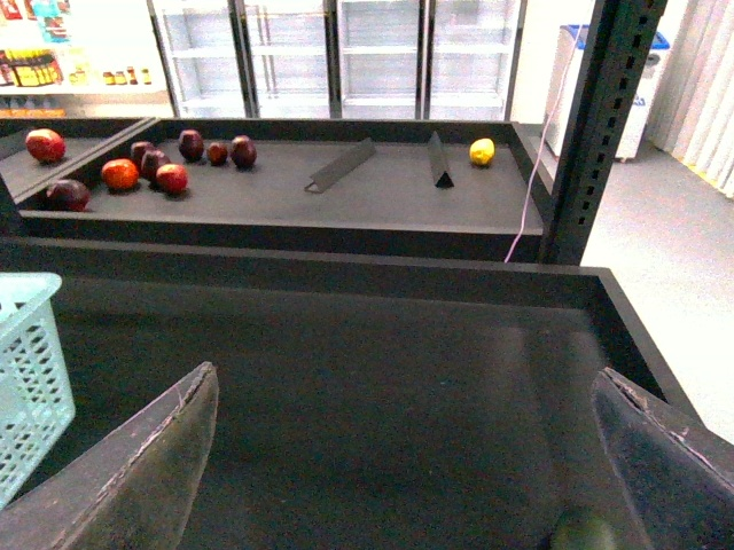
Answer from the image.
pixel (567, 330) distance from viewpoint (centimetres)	72.9
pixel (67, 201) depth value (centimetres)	108.9
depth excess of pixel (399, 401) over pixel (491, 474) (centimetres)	9.0
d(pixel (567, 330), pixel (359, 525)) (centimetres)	45.3
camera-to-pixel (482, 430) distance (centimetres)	57.1
